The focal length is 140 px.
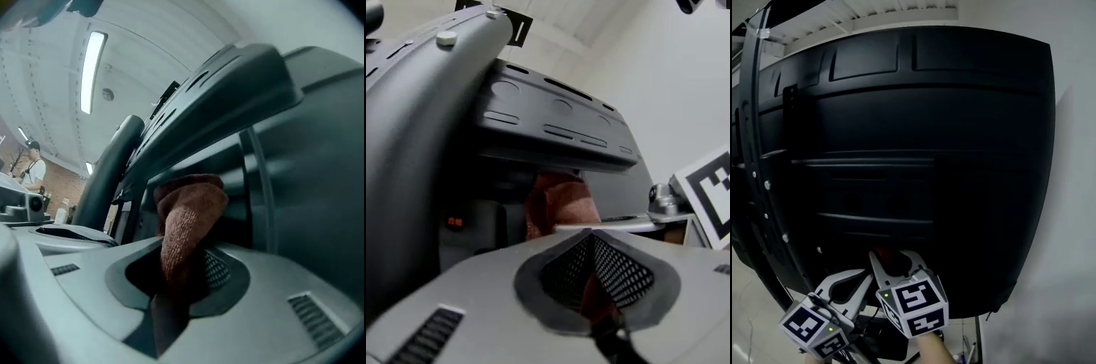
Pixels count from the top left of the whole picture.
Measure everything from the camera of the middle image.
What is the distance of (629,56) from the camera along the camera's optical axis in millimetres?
538

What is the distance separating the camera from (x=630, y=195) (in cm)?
26.2

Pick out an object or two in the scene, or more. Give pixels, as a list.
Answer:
- cloth (558, 198)

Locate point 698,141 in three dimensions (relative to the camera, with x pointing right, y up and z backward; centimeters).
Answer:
(52.7, 12.9, -29.8)

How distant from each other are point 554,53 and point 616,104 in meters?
1.01

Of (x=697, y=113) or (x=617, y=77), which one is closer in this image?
(x=697, y=113)

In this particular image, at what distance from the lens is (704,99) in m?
0.25

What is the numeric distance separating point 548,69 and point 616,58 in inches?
34.51

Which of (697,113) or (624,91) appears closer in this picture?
(697,113)

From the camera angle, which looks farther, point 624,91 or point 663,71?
point 624,91

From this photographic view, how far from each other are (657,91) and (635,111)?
14.9cm

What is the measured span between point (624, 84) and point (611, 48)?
408 millimetres

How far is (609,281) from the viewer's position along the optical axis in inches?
3.35

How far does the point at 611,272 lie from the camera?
0.09m

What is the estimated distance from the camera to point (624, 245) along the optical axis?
76 millimetres

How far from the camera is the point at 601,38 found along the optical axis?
29.60 inches

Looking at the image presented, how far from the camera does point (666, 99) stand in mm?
394

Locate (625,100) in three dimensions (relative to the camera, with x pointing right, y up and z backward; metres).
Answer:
(0.415, 0.457, -0.612)
